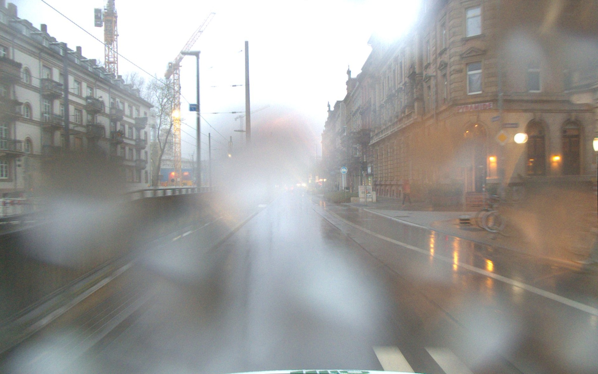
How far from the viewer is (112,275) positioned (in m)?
6.54

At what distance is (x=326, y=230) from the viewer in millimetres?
46055

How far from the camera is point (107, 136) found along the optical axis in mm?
67833

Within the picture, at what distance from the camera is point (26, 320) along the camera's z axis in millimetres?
4525

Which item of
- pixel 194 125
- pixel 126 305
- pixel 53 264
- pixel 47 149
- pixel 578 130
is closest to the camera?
pixel 53 264

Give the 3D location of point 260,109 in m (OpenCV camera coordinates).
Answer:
(-2.84, -4.63, 32.64)

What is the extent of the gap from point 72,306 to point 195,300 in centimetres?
173

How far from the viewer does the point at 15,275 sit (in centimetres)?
426

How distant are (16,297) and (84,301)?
132 cm

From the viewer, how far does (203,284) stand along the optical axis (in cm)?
768

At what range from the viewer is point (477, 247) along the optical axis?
55.8 feet

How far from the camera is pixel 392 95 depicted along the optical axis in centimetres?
5200

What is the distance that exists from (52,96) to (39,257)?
5418 cm

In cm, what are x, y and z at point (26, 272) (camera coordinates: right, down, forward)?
(-247, 75, 447)

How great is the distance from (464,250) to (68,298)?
51.9 feet

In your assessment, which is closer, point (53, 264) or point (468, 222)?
point (53, 264)

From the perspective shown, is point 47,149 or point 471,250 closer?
point 471,250

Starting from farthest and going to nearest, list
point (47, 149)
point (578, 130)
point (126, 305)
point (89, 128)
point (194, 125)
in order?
1. point (89, 128)
2. point (47, 149)
3. point (578, 130)
4. point (194, 125)
5. point (126, 305)

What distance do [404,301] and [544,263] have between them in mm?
8091

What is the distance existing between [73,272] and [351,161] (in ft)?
135

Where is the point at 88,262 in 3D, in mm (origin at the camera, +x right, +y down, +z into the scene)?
(-2520, 880, 5883)

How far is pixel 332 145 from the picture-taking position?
46.1m

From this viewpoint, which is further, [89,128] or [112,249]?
[89,128]
